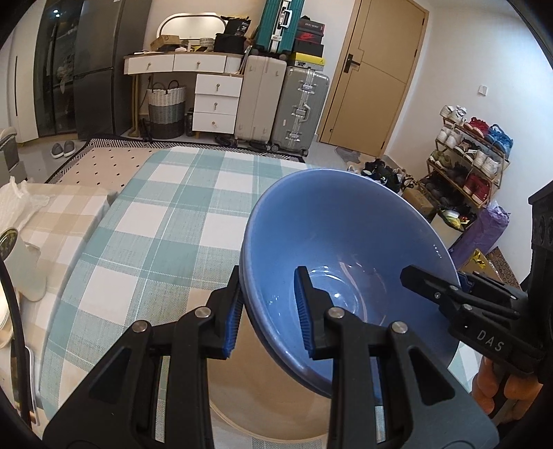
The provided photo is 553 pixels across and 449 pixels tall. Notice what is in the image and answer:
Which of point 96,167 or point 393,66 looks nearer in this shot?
point 96,167

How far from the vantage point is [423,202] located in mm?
1648

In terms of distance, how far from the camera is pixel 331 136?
8.725ft

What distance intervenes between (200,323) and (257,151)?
212.1 cm

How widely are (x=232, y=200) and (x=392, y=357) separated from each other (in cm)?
48.1

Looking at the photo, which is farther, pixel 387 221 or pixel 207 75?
pixel 207 75

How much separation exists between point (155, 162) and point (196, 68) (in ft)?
5.008

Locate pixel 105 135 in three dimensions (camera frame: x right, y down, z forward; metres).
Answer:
(-1.800, -0.888, 1.668)

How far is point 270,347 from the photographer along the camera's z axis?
80 millimetres

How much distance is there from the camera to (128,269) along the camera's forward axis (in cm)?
30.0

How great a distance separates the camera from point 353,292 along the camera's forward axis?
18.5cm

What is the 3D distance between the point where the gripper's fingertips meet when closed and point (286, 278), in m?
0.043

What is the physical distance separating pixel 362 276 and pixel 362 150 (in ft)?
10.041

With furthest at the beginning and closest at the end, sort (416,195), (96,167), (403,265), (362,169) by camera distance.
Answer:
(362,169), (416,195), (96,167), (403,265)

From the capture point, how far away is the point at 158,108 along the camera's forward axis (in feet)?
5.618

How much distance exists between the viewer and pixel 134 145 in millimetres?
1759

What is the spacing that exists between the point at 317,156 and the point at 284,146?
0.445 meters

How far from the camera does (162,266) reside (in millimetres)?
328

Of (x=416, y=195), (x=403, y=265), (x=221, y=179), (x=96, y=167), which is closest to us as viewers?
(x=403, y=265)

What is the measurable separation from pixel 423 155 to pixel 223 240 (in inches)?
109.49

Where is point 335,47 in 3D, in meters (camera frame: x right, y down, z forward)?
(0.739, -1.942, 1.770)

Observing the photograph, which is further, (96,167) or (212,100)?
(212,100)

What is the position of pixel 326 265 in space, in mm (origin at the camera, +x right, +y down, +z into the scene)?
(53, 47, 195)

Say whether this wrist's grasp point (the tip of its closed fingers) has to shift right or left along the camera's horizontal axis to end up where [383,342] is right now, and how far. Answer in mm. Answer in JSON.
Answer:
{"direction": "right", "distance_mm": 43}

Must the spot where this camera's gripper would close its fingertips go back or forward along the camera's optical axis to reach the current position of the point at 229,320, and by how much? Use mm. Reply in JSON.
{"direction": "back", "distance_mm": 54}

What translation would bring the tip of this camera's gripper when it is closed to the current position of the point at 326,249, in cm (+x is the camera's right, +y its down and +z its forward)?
(5.3, -0.3, 6.5)

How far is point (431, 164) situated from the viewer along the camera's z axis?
5.617 feet
